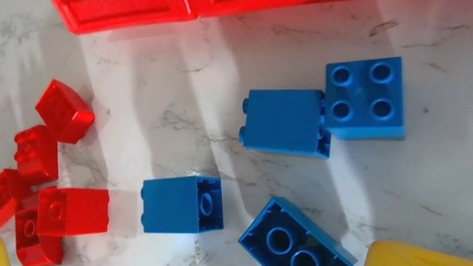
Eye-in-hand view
Looking through the camera, which side of the blue lego at (302, 258) does the red lego at (69, 212) not sit on, right or left?
=> Right.
If the red lego at (69, 212) were pushed sideways toward the image's middle, would it go right or left?
=> Right.
